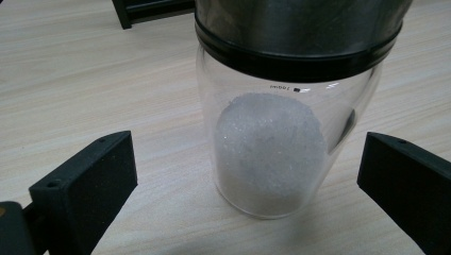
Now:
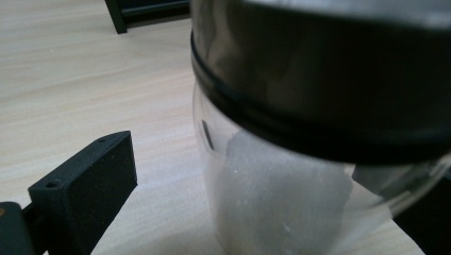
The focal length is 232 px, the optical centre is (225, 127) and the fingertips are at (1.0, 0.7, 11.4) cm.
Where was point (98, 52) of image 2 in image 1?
[106, 46]
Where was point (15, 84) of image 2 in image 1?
[34, 75]
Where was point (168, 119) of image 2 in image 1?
[173, 100]
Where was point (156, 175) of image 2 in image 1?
[164, 146]
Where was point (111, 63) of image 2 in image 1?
[118, 55]
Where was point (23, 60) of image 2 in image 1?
[39, 54]
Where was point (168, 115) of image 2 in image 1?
[173, 97]
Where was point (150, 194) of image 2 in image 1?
[159, 161]
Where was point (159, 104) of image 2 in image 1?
[164, 88]
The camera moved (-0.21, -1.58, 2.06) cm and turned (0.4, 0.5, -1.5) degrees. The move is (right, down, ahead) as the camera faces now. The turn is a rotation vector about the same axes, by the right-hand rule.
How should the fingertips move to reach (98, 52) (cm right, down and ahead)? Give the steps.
Match in image 1: (106, 46)
Lens distortion: small
Corrected for the turn = (106, 46) rotated by (-0.4, -0.5, 1.5) degrees = (106, 44)
Disparity in x = 106 - 98 = 8 px, too small to triangulate
Estimated depth ≈ 24.1 cm
Right of the camera ≈ -13.4 cm
Down from the camera ≈ -7.9 cm
From the fingertips = (right, down, depth) - fingertips = (-13.4, -7.9, 24.1) - (1.0, 0.7, 11.4) = (-14.4, -8.6, 12.7) cm
Is that point where the fingertips would close? no
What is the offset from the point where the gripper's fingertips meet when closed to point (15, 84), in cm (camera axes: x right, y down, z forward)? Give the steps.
Match in image 1: (34, 75)
Lens distortion: small
Corrected for the turn = (34, 75) rotated by (-0.4, -0.5, 1.5) degrees = (32, 71)
Disparity in x = 32 - 15 = 17 px
Pixels from centre = 32 - 225 = -193 px
Depth = (focal length * move right - pixels from centre * move ahead) / disparity = (232 * (-0.21) - (-193) * 2.06) / 17 = (-48.72 - (-397.58)) / 17 = 348.86 / 17 = 20.5 cm
Right of the camera ≈ -18.8 cm
Down from the camera ≈ -3.9 cm
From the fingertips = (right, down, depth) - fingertips = (-18.8, -3.9, 20.5) - (1.0, 0.7, 11.4) = (-19.8, -4.6, 9.1) cm
Is that point where the fingertips would close? no
